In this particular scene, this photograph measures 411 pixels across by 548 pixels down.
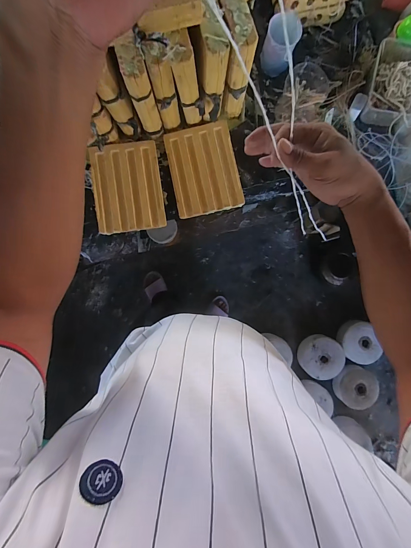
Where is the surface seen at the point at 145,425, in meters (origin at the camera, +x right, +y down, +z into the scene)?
(-0.048, 0.122, 0.212)

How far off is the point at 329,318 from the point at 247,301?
17.84 inches

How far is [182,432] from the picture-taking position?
8.40 inches

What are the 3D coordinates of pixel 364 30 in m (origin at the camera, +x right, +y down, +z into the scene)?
(0.419, -0.643, 0.698)

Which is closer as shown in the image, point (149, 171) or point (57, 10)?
point (57, 10)

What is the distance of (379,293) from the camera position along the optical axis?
34.5 centimetres

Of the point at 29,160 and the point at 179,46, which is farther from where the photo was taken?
the point at 179,46

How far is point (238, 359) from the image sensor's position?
0.29m

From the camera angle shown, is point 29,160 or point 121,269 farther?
point 121,269

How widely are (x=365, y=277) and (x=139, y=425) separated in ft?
1.08

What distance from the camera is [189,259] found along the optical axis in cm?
142.6

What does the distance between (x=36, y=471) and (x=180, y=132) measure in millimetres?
696

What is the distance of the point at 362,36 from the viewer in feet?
2.29

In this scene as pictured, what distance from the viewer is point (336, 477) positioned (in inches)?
7.68

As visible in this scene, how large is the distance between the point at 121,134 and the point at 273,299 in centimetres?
109.4

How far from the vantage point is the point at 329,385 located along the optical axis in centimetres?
139.7

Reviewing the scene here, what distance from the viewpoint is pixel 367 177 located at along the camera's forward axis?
0.31 m

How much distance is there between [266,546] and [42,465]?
15.7 centimetres

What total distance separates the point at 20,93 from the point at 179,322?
29.4cm

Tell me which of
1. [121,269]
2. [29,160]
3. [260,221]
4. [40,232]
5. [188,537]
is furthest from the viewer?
[121,269]

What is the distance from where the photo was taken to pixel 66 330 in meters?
1.43

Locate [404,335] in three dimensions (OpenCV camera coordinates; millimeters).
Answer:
(242, 75, 323)

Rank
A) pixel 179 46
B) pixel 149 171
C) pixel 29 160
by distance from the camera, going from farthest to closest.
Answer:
pixel 149 171
pixel 179 46
pixel 29 160
